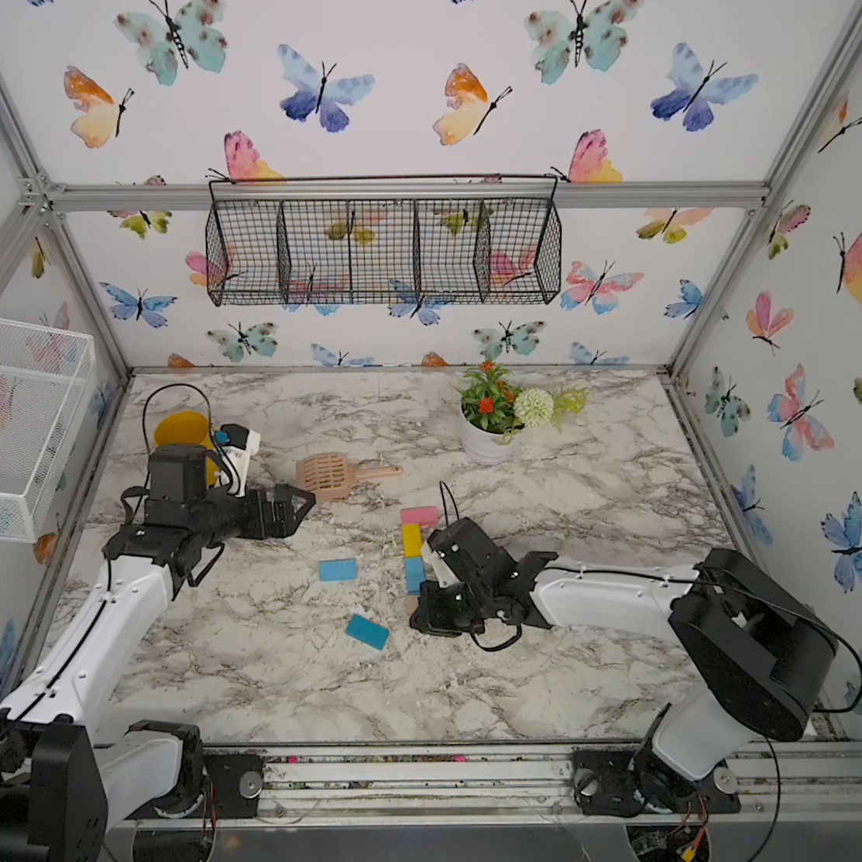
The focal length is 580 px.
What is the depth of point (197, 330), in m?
1.202
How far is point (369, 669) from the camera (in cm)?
85.0
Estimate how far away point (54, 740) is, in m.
0.403
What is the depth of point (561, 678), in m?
0.846
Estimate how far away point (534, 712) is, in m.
0.817
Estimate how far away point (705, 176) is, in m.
0.940
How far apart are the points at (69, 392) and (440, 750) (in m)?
0.668
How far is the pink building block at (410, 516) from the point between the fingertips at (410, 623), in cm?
20.1
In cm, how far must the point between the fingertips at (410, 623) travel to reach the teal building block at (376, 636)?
5.5
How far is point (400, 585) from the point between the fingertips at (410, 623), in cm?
7.1
